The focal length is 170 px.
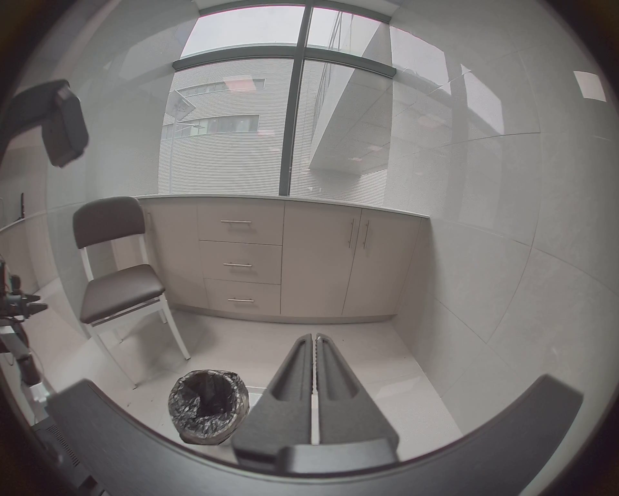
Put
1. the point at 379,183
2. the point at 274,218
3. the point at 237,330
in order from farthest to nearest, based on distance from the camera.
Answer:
the point at 379,183
the point at 237,330
the point at 274,218

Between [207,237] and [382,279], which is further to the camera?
[382,279]

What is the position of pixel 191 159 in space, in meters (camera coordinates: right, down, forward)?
(-0.934, -0.693, 1.053)

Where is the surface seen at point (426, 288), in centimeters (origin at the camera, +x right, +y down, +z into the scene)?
(65.5, 22.6, 80.4)

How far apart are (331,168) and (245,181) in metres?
0.639

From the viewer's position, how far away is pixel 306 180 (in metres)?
1.171

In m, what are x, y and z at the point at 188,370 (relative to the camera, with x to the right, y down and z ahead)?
(-0.600, 0.607, 0.597)

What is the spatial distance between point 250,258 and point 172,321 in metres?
0.485

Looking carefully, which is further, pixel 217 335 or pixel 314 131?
pixel 314 131

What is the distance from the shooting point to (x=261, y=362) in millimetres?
745

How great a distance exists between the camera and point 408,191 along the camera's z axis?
38.90 inches

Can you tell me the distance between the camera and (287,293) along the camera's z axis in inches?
35.81

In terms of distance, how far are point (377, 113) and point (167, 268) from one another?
6.076 feet

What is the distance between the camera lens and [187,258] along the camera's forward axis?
0.805 metres

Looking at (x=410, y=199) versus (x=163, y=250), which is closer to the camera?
(x=163, y=250)

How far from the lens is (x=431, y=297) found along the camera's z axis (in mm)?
760

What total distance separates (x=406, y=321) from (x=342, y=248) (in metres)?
0.665

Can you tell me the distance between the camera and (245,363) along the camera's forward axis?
72.2cm

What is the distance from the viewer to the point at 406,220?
2.688ft

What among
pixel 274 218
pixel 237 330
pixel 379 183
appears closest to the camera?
pixel 274 218

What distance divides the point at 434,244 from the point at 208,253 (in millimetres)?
1212

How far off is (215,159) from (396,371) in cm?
182.5

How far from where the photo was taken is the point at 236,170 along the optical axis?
1.114 m
